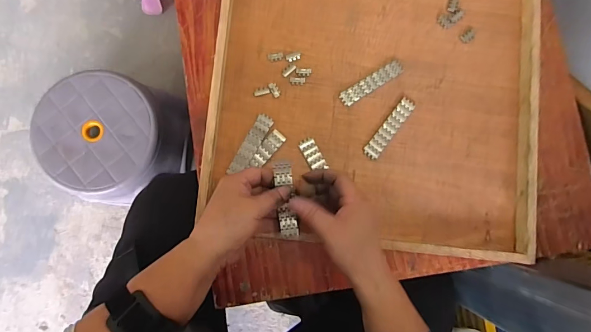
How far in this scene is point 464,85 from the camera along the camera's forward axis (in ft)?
1.619

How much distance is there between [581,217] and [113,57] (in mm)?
1058

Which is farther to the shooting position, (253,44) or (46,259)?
(46,259)

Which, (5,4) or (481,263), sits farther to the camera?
(5,4)

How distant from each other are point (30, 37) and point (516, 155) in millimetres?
1154

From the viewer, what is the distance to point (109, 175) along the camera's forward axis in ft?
2.335

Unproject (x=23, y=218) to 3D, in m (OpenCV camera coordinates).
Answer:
(-0.707, 0.134, 0.921)

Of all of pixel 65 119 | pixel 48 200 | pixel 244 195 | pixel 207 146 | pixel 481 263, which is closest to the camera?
pixel 244 195

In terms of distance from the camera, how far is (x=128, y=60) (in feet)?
3.246

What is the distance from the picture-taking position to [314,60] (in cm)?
47.7

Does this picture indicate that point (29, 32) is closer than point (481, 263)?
No

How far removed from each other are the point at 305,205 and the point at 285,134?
0.122m

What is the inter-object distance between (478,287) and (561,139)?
0.235 meters

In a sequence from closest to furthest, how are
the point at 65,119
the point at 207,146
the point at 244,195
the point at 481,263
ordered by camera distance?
1. the point at 244,195
2. the point at 207,146
3. the point at 481,263
4. the point at 65,119

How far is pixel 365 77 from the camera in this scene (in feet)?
1.582

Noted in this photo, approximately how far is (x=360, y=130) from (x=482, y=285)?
298 mm

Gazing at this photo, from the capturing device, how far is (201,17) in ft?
1.563

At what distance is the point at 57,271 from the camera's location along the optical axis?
0.924 m

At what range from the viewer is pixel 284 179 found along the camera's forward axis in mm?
404

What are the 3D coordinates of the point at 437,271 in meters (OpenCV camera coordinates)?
(0.174, 0.129, 0.483)

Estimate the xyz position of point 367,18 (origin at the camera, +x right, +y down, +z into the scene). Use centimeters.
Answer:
(9.2, -19.5, 48.8)

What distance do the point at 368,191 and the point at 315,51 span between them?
19.1 centimetres

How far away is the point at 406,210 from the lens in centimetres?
47.6
